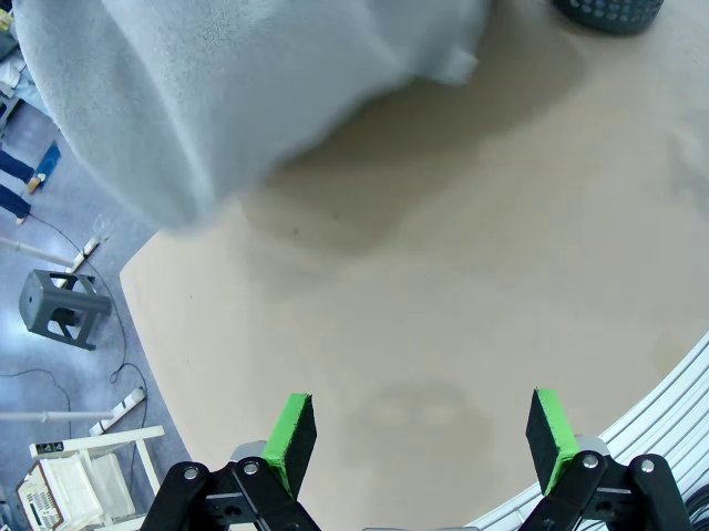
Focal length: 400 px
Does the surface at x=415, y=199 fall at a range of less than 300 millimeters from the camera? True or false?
false

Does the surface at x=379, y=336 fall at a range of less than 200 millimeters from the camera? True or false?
false

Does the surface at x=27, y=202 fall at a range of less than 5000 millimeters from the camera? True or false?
true

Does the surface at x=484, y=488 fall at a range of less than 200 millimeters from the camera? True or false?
false

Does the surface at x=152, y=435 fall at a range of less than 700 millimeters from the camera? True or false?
false

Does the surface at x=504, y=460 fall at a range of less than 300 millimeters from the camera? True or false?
false

